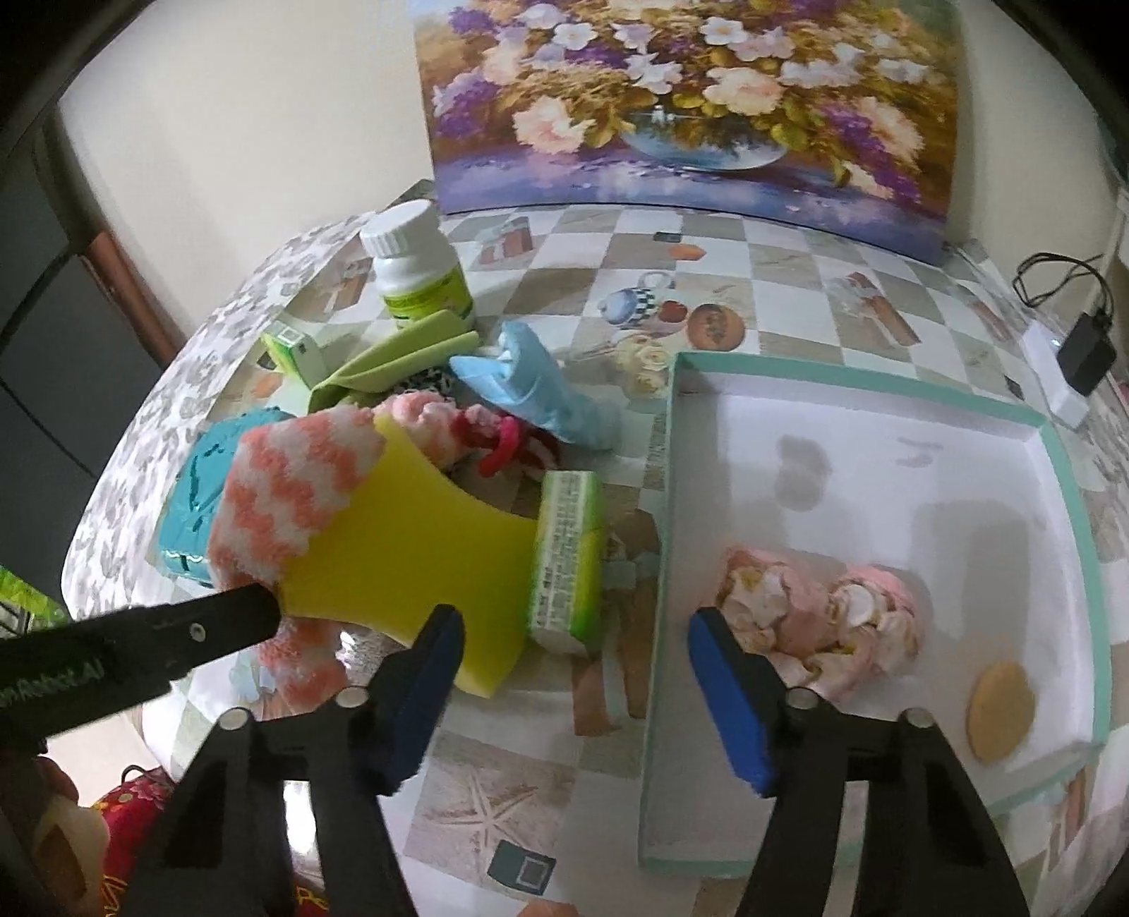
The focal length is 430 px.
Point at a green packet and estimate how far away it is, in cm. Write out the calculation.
Location: (566, 622)
Edge pixels: (534, 561), (601, 563)
Size in the image = √((601 - 534)² + (563 - 561)²) = 67 px
Physical size ≈ 2.3 cm
Distance from the camera = focal length × physical size / size in the image = 430 × 2.3 / 67 = 14.8 cm
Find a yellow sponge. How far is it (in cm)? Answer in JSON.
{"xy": [413, 542], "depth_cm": 13.6}
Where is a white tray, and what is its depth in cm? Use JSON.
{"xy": [829, 466], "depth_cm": 19.7}
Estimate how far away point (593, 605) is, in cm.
14.6
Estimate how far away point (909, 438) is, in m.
0.198
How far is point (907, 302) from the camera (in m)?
0.261
